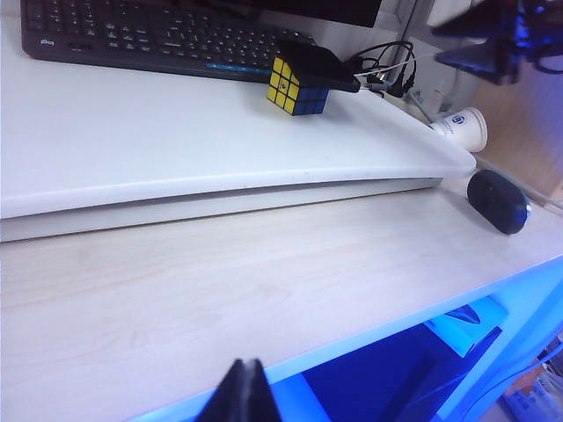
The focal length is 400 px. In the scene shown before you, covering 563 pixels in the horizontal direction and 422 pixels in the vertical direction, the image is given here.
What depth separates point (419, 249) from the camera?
44.7 cm

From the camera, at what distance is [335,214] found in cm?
46.1

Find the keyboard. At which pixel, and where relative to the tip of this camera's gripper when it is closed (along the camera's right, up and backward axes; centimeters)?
(140, 36), offset (-18.0, 26.2, -41.7)

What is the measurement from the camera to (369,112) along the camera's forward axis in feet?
2.02

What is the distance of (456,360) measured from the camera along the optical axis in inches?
30.54

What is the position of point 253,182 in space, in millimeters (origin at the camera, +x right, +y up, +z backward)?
(-34, 28, -380)

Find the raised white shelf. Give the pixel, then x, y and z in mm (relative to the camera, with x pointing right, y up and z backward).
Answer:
[175, 149], at (-105, 59, -372)

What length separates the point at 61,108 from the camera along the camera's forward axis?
0.37 m

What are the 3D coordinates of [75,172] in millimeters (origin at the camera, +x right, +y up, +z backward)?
(-161, 30, -302)

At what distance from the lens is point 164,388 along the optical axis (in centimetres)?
24.6

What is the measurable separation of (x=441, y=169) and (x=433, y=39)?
537 mm

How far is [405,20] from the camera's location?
3.033 ft

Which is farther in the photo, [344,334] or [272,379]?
[344,334]

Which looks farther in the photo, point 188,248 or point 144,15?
point 144,15

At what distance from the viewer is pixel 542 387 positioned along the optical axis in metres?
1.15

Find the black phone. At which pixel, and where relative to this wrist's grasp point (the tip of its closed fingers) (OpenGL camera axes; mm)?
[318,63], offset (48, 230, -424)

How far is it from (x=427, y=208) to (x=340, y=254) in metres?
0.19

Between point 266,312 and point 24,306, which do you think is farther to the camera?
point 266,312

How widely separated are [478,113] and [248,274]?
0.50 m

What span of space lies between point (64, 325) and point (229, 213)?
185 millimetres
